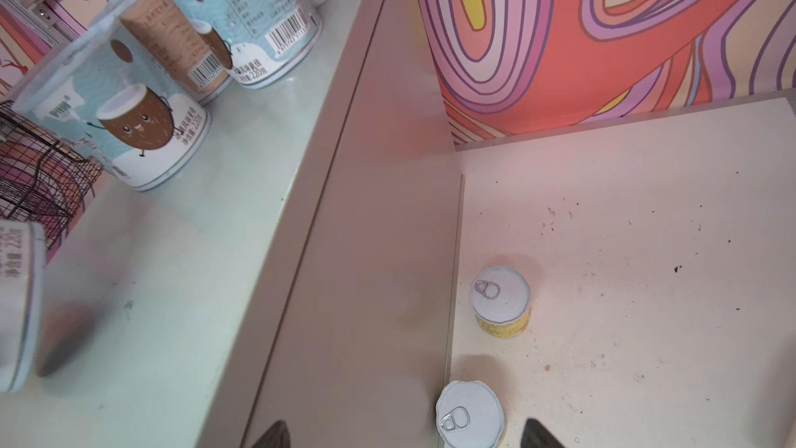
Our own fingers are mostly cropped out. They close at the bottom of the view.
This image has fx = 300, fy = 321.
Operator: In order to align with the pale yellow can at (499, 288), should the arm translate left or right? Use a full sentence.
Robot: With the gripper as reference, the pale yellow can at (499, 288) sits to the right.
Operator: So how far away from us is the white-lidded can at (469, 412) in this picture? Use a full sentence.
Robot: In this image, the depth of the white-lidded can at (469, 412) is roughly 335mm.
Operator: how much further does the gripper need to advance to be level with the pale yellow can at (499, 288)
Use a full sentence.
Robot: To be level with the pale yellow can at (499, 288), the gripper must still advance 270mm.
